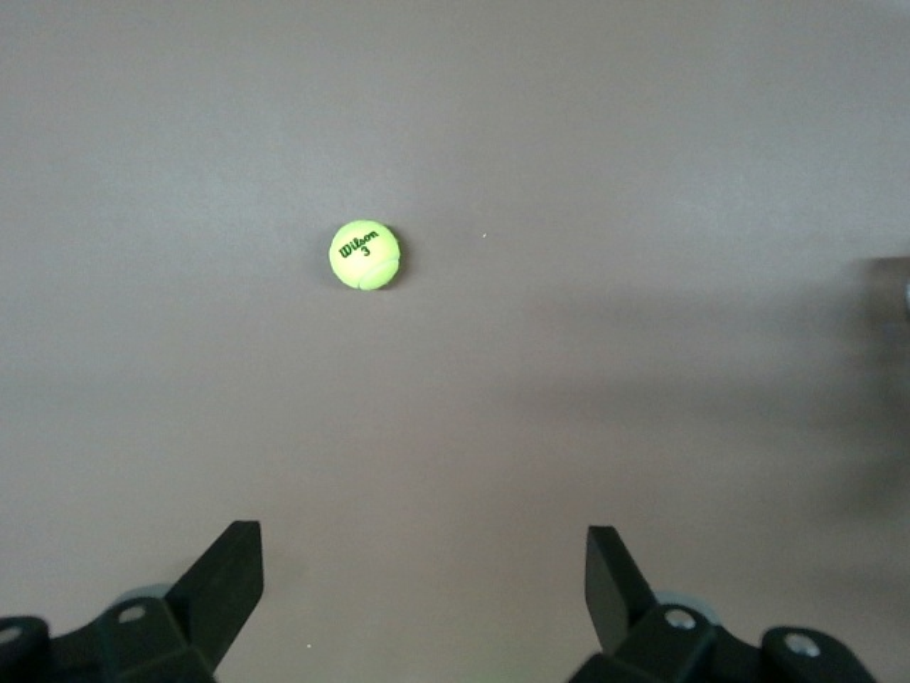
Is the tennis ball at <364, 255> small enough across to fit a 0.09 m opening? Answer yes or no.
yes
